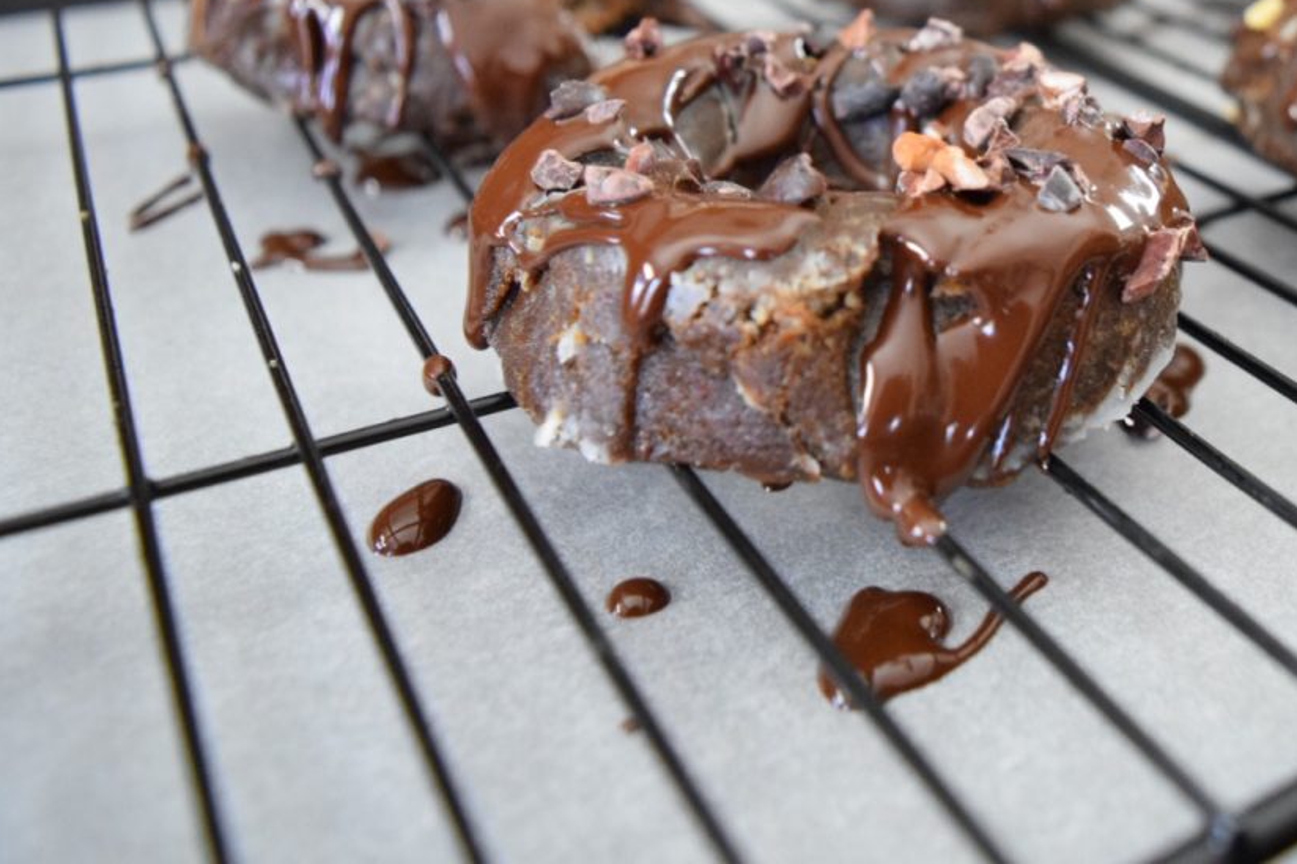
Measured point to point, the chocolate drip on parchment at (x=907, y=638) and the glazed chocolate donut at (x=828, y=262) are 41 millimetres apart.
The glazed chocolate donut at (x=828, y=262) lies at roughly 233 millimetres from the camera.
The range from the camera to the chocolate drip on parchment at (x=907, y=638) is 235 millimetres.
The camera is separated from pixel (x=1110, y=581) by 245 millimetres.
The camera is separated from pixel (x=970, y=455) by 234 millimetres.
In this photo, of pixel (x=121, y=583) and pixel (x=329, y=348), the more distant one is pixel (x=329, y=348).
